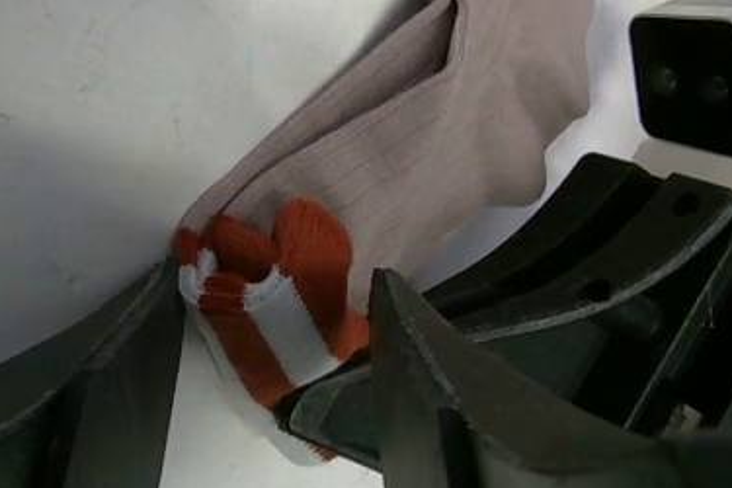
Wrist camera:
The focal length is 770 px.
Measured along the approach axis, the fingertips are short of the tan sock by 0.054 m.
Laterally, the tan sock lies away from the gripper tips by 0.038 m to the right.
